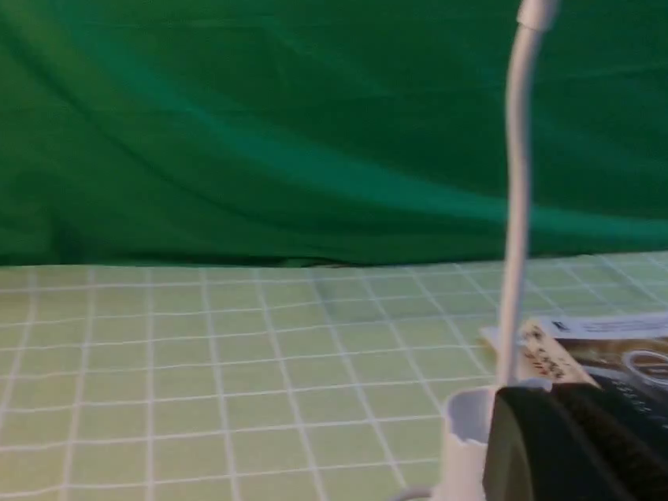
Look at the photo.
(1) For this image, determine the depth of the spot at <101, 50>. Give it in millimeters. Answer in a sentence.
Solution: In this image, the depth of the spot at <101, 50> is roughly 556 millimeters.
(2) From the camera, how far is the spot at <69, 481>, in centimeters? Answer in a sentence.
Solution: The spot at <69, 481> appears at a camera distance of 40 centimeters.
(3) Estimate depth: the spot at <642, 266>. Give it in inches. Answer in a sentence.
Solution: The depth of the spot at <642, 266> is 26 inches.
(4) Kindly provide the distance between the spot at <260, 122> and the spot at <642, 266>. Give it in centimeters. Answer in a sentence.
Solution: A straight line from the spot at <260, 122> to the spot at <642, 266> would be 36 centimeters long.
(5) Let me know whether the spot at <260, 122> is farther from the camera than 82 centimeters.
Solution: no
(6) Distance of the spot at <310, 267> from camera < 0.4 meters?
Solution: no
